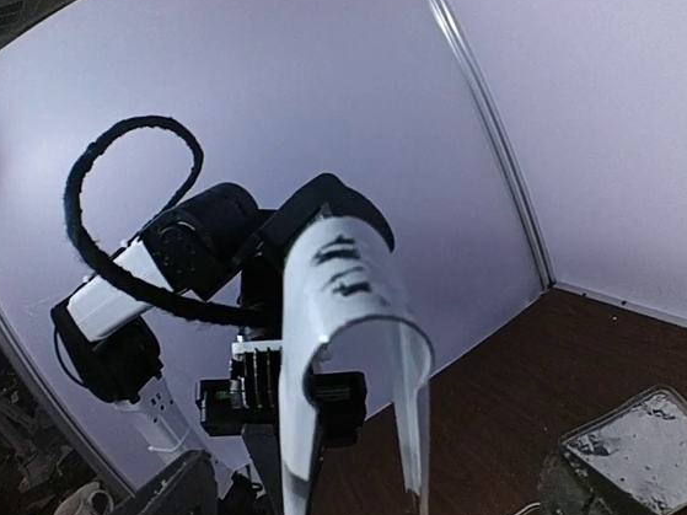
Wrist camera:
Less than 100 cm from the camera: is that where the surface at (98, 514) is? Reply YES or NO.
YES.

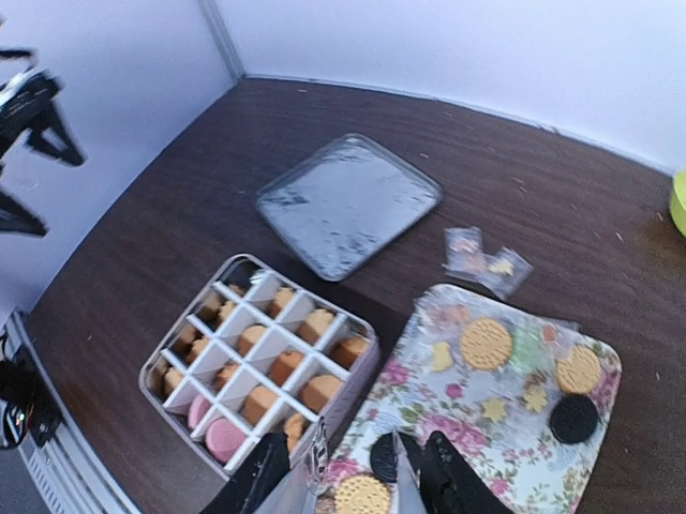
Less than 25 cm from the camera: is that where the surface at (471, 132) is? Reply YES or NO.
NO.

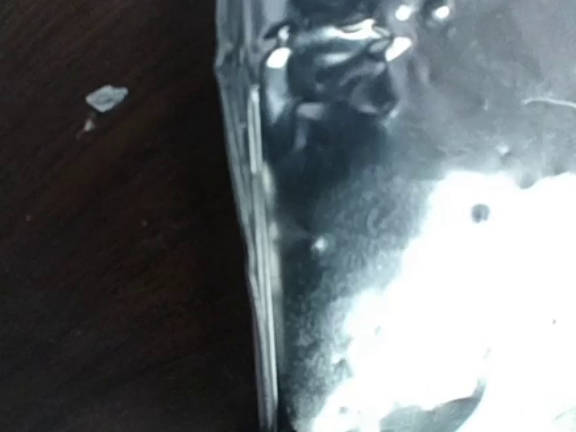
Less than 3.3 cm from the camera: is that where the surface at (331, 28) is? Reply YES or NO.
NO.

